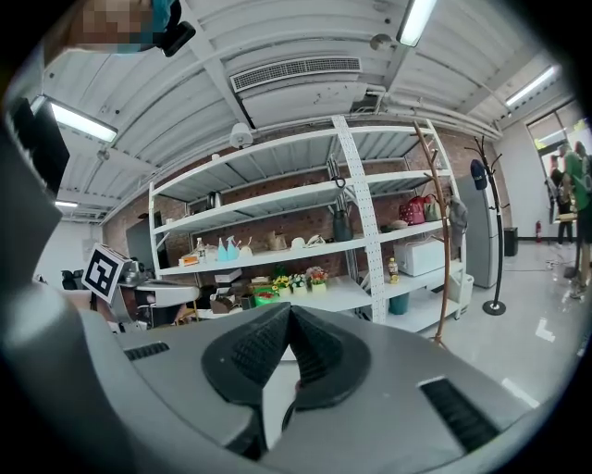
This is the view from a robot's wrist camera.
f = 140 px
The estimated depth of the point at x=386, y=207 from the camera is 1.46 m.
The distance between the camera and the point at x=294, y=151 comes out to 1.12 m.
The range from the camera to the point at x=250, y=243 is 1.66 m.
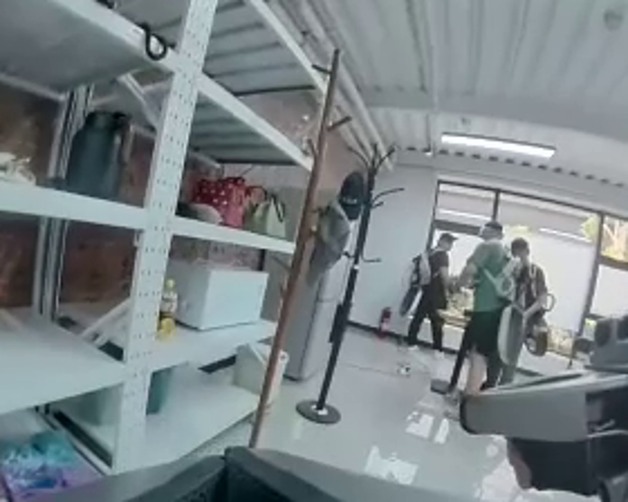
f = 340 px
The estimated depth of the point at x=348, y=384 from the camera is 2.75 m.
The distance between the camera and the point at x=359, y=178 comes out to 1.97 m.
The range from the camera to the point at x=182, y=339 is 1.10 m.
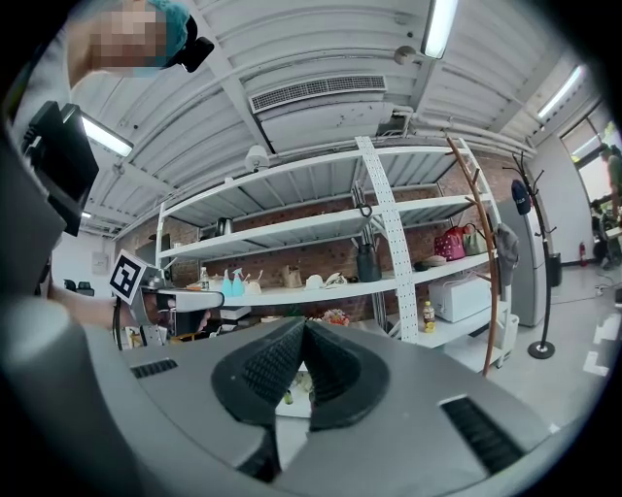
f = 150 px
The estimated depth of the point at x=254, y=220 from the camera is 1.63 m.
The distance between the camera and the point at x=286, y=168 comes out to 0.91 m.
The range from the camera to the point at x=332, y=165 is 0.96 m.
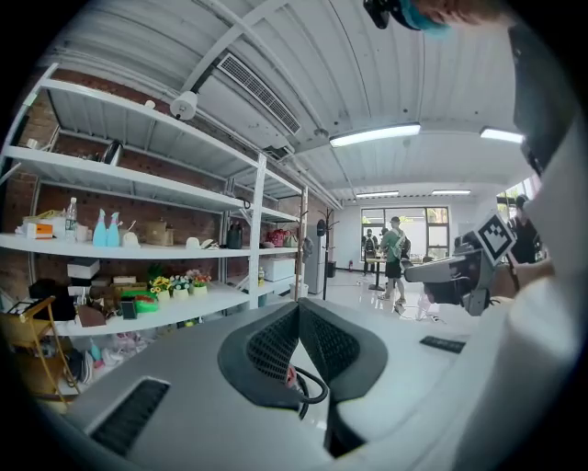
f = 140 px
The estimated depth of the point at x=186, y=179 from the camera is 1.19 m.
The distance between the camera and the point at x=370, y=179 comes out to 3.35 m.
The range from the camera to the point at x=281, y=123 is 1.52 m.
